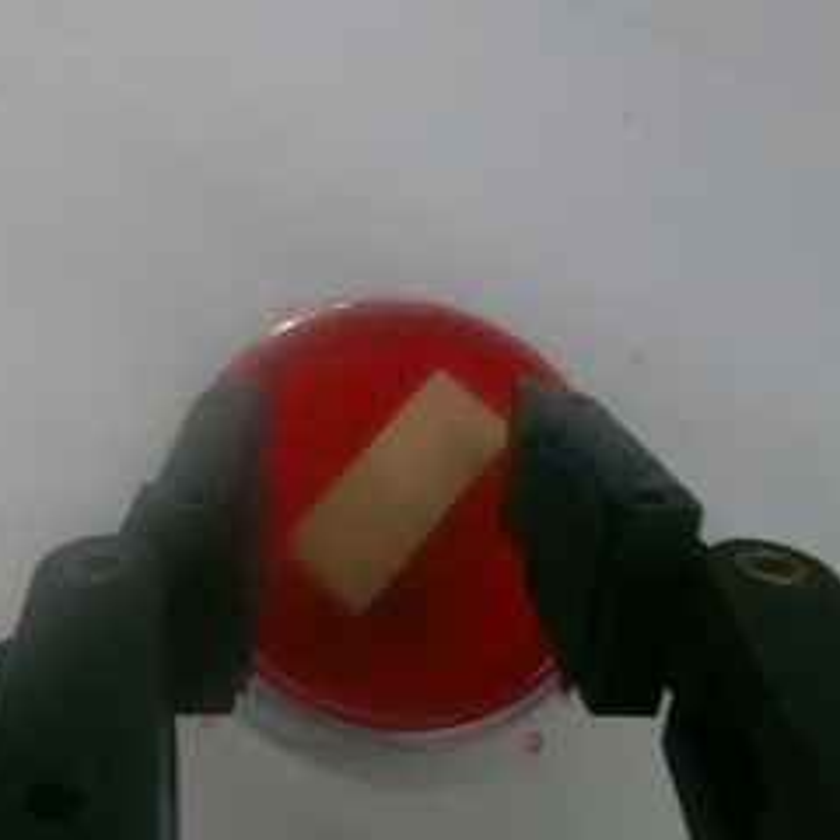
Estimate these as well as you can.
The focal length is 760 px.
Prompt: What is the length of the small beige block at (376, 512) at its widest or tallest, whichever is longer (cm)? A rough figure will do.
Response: 4 centimeters.

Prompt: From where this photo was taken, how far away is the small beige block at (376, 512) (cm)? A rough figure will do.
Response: 11 centimeters.

